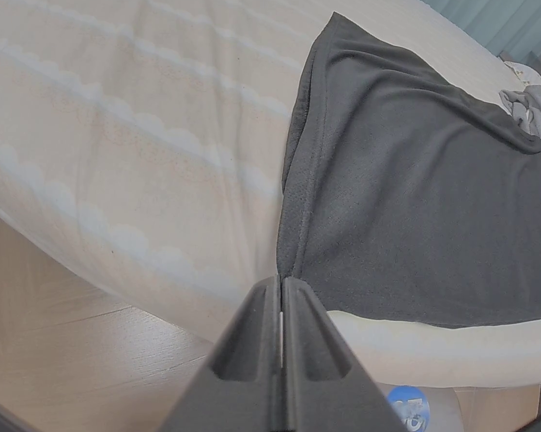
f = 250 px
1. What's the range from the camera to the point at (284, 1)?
30.2 centimeters
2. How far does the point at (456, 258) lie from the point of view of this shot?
20.2 centimeters
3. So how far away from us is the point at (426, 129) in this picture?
26.3 centimeters
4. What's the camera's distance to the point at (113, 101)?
15.8 centimeters
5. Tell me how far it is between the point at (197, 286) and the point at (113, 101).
14.5 centimeters
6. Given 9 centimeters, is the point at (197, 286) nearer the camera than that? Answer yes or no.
No
